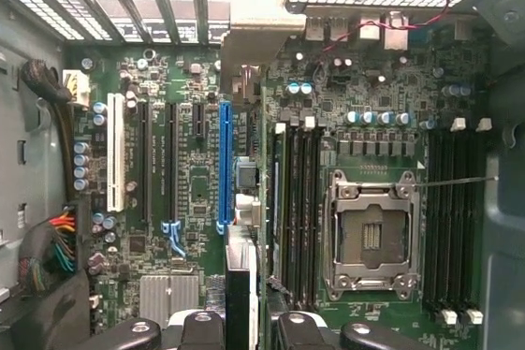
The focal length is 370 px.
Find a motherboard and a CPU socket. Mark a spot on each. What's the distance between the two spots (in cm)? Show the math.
Motherboard: at (369, 123), depth ≈ 28.4 cm
CPU socket: at (371, 224), depth ≈ 28.6 cm
Gap in the image plane ≈ 7.8 cm
Depth gap = 28.6 − 28.4 = 0.2 cm
Straight-line distance = √(gap in the image plane² + depth gap²) = √(7.8² + 0.2²) = 7.8 cm
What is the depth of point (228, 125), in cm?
27.6
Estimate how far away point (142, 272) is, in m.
0.284
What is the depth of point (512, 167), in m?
0.269
